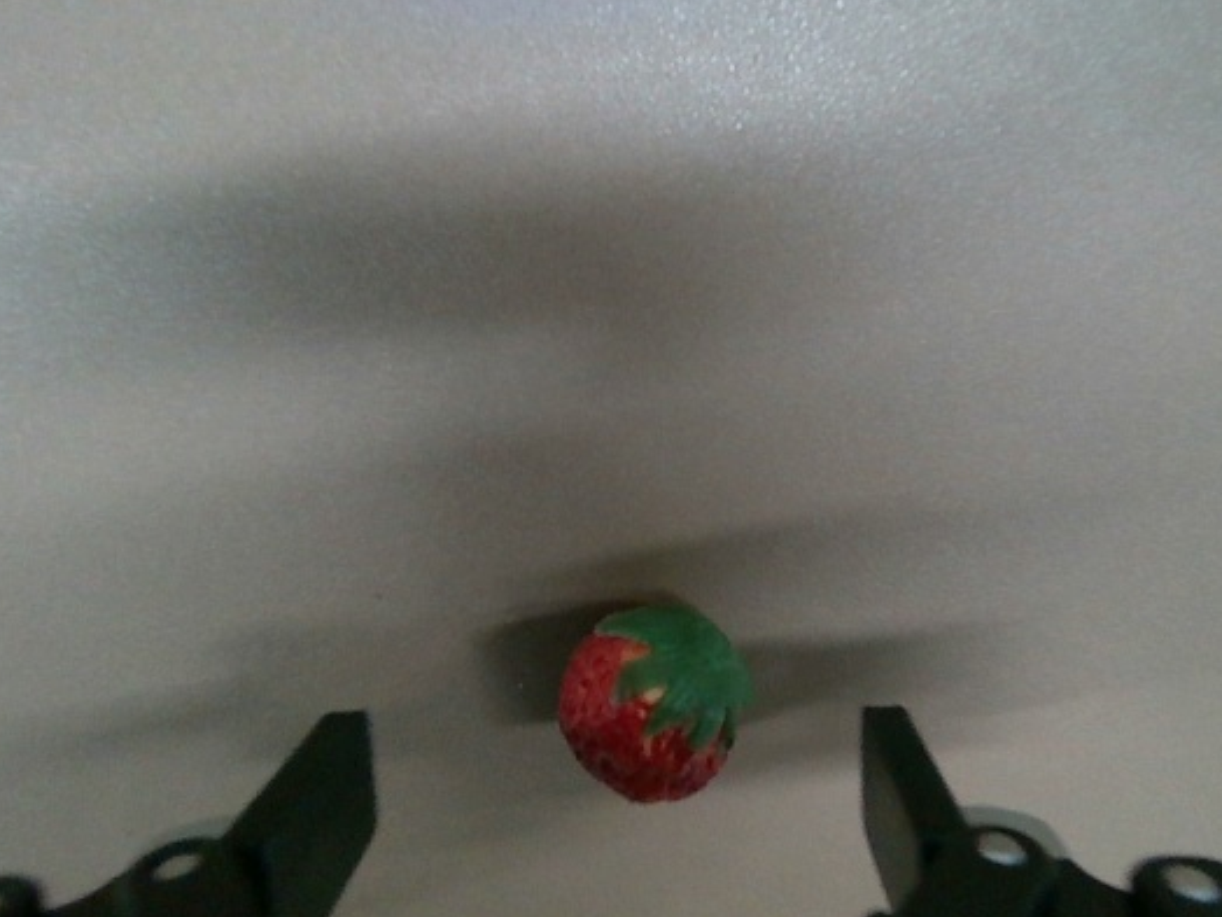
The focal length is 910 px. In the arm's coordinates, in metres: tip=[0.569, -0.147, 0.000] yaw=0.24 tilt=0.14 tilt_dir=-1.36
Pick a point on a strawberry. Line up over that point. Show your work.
Strawberry: at (654, 696)
Going straight down, the gripper lands at: (618, 731)
Gap right in the picture: about 0.007 m
Gap up in the picture: about 0.019 m
Picture right, in the arm's axes = (cos(yaw), sin(yaw)) = (cos(0.24), sin(0.24)) = (0.971, 0.238)
Picture up, in the arm's axes = (-sin(yaw), cos(yaw)) = (-0.238, 0.971)
Move = gap right * picture right + gap up * picture up = 0.007 * (0.971, 0.238) + 0.019 * (-0.238, 0.971) = (0.002, 0.020) m
New position = tip + move = (0.569, -0.147) + (0.002, 0.020) = (0.571, -0.127) m
Distance to move = sqrt(0.002^2 + 0.020^2) = 0.02010 m
Lined up to begin with (within 0.02 m)? 0.02010 >= 0.02, so no
